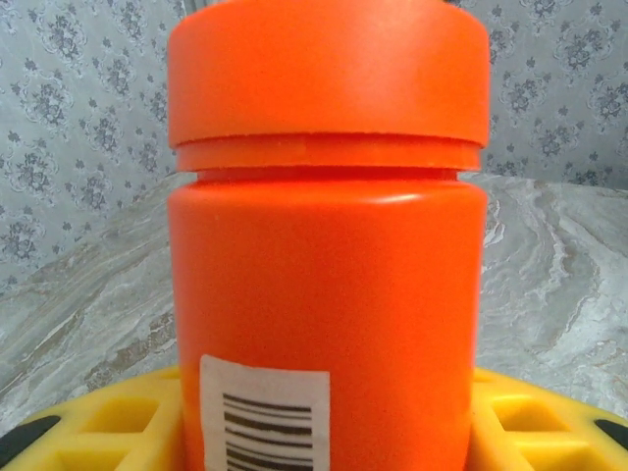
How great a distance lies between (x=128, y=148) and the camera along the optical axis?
0.597 metres

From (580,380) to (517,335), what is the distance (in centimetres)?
5.8

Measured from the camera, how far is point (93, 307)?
0.419 meters

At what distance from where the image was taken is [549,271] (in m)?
0.414

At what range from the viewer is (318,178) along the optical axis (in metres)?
0.045

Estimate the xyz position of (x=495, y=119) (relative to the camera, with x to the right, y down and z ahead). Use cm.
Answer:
(27.6, -18.3, 59.9)

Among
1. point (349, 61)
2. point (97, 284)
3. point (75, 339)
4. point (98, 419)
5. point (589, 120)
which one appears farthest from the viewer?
point (589, 120)

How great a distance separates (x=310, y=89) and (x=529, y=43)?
24.38 inches

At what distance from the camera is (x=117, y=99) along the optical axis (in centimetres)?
56.5

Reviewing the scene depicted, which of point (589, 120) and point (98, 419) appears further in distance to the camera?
point (589, 120)

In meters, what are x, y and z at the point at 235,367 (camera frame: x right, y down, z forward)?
(-0.011, 0.017, 0.049)

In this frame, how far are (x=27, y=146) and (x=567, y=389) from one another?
62.1 cm

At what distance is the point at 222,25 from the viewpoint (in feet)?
0.140

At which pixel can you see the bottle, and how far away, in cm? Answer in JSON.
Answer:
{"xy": [327, 245], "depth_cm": 4.4}

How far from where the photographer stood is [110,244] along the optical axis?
509mm

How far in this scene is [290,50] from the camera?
41 mm

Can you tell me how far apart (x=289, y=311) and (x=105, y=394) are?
4.6 cm

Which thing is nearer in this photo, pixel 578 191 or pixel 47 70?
pixel 47 70
